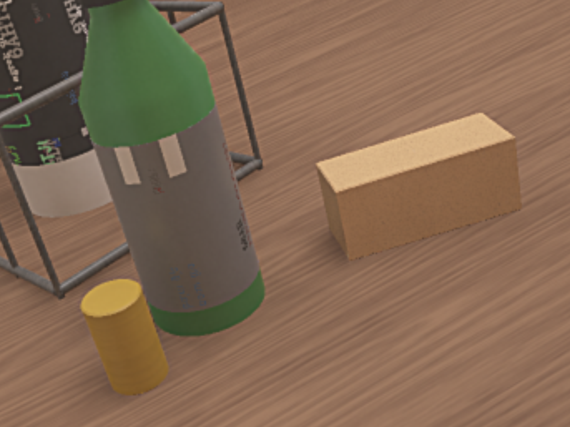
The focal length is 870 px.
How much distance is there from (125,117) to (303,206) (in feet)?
0.572

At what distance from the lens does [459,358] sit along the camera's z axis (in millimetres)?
376

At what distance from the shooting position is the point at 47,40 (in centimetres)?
53.3

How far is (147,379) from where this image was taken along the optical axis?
392 mm

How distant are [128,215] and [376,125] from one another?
0.248 m

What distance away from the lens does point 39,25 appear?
1.732ft

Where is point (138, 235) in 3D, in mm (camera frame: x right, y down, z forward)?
(-69, 10, 406)

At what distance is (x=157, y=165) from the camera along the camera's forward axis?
0.383m

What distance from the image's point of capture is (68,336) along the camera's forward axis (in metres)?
0.451

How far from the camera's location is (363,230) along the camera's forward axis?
45.3cm

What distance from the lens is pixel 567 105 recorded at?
565 mm

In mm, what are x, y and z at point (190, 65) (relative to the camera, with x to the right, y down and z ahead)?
(-42, -65, 383)

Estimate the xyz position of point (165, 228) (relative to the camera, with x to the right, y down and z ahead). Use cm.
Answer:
(-5.5, 0.7, 39.8)

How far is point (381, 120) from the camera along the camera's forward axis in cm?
60.8
